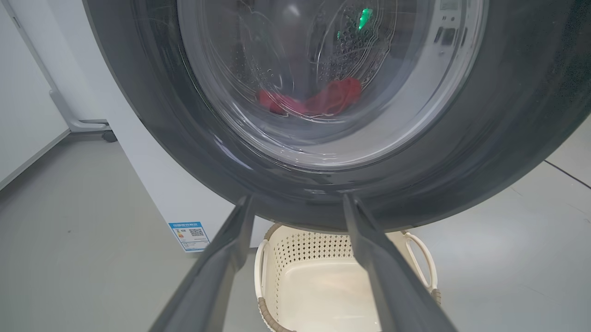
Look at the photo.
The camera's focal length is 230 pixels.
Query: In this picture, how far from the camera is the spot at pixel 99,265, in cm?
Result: The camera is 42.4 centimetres from the spot at pixel 99,265.
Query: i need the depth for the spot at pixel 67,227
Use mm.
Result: Depth: 465 millimetres.
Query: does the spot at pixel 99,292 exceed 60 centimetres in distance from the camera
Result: No.
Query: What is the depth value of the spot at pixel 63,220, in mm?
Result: Somewhere near 474 millimetres.
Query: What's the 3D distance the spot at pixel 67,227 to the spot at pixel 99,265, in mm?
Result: Around 136 millimetres, point to point.
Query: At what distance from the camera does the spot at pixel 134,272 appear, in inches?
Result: Roughly 17.0 inches.
